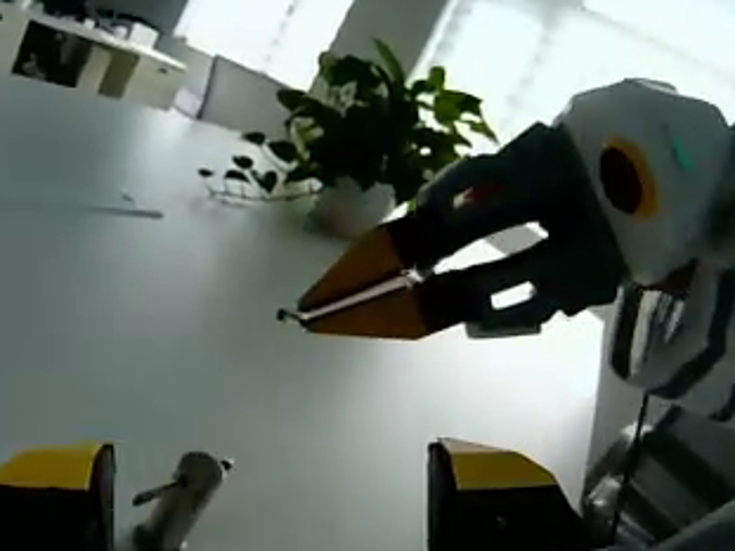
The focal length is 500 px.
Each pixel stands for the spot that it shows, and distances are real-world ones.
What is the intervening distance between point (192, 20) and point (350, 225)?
3820 mm

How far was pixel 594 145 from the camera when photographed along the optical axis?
0.16 metres

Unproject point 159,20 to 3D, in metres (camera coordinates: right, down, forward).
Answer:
(-1.866, -2.392, 3.875)

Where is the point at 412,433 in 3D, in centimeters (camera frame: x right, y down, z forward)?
(4.5, 14.3, 43.5)

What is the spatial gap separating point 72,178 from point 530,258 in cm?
53.9

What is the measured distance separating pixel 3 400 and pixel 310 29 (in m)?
3.44

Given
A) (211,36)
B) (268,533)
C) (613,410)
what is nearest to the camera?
(268,533)

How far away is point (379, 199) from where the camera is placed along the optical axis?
0.89 meters

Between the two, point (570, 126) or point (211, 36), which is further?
point (211, 36)

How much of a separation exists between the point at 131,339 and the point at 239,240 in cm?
31.2

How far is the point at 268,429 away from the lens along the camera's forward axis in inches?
13.21

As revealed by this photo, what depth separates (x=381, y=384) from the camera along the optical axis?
1.599 ft

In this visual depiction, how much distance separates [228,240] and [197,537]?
441 millimetres

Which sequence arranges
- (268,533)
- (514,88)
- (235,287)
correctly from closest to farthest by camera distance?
(268,533) < (235,287) < (514,88)

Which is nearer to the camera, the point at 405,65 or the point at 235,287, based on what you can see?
the point at 235,287

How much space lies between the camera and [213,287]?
1.579ft

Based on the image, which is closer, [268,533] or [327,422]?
[268,533]

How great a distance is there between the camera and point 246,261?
1.916ft

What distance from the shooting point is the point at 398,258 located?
19.3 cm

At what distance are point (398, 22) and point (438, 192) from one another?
2.87m

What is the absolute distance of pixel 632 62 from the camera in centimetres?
210.3

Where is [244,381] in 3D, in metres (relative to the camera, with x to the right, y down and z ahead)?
(-0.092, 0.084, 0.370)

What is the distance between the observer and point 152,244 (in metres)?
0.48
